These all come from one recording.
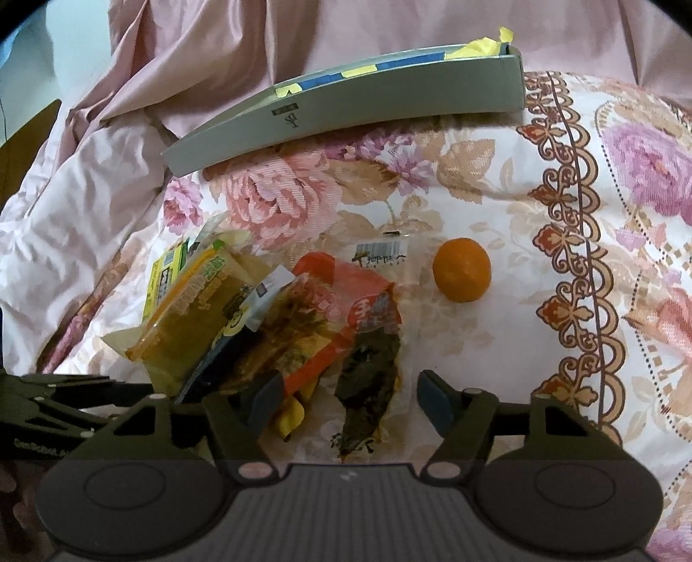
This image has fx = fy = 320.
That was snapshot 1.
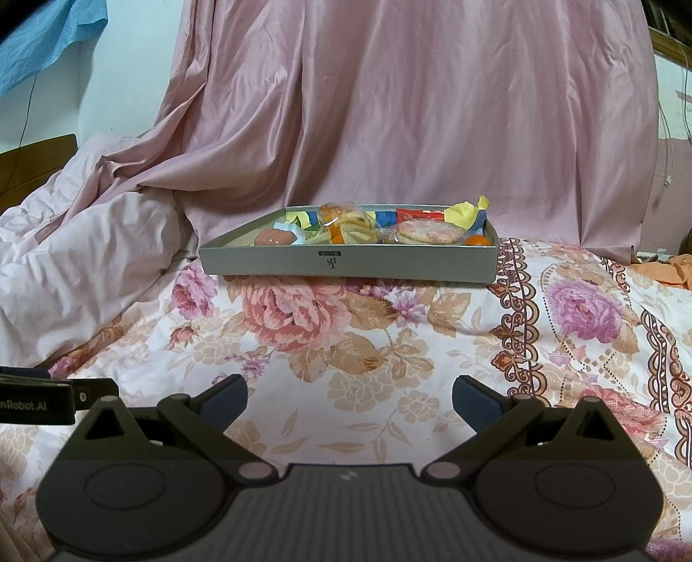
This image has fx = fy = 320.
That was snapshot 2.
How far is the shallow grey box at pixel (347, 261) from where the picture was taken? Looking through the camera, the shallow grey box at pixel (347, 261) is about 0.316 metres away.
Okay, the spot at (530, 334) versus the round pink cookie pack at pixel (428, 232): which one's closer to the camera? Of the spot at (530, 334) and the round pink cookie pack at pixel (428, 232), the camera is closer to the spot at (530, 334).
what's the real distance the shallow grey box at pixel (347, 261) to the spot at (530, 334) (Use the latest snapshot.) The shallow grey box at pixel (347, 261) and the spot at (530, 334) are 0.196 metres apart.
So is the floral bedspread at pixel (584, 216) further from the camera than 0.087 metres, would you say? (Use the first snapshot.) yep
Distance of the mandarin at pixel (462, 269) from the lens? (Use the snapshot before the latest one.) Along the camera's viewing axis, the mandarin at pixel (462, 269) is 0.168 metres out.
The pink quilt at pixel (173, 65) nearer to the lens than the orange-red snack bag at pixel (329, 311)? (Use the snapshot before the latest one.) nope
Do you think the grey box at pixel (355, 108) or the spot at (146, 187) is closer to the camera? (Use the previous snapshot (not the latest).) From the camera's viewpoint, the closer of the grey box at pixel (355, 108) and the spot at (146, 187) is the grey box at pixel (355, 108).
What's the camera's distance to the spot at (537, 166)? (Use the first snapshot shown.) The estimated depth of the spot at (537, 166) from the camera is 0.165 metres.
